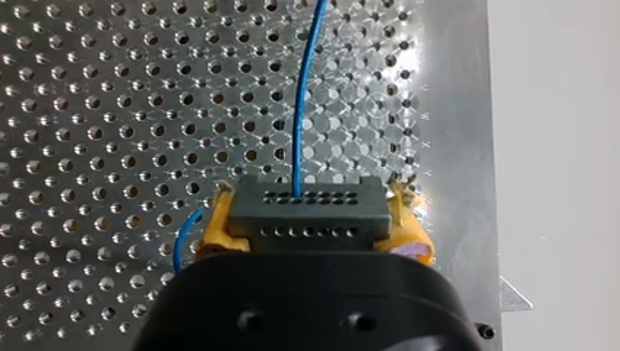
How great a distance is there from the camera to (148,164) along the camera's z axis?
303mm

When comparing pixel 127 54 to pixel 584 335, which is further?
pixel 584 335

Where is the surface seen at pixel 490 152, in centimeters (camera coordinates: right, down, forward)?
(13.2, -2.6, 32.5)

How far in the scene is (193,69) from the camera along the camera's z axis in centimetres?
30.3

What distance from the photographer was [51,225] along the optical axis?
298 mm

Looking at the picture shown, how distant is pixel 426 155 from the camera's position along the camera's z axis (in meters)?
0.321

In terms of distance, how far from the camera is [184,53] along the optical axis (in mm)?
302

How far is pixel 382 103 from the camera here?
31.7 centimetres

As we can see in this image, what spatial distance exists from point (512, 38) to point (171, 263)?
0.983 ft

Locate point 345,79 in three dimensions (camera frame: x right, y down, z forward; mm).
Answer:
(24, -77, 314)

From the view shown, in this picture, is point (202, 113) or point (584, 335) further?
point (584, 335)

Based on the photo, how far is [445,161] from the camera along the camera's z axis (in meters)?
0.323

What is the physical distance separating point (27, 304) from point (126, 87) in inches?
6.42

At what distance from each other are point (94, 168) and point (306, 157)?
0.145m

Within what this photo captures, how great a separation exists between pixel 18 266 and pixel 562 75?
415mm

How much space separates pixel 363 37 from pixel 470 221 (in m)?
0.155

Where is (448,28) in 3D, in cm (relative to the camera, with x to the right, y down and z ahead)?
(9.8, -11.5, 31.9)

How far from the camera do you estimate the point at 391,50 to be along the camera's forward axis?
0.315 m

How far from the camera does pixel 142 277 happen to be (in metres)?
0.305

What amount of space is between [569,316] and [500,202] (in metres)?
0.106
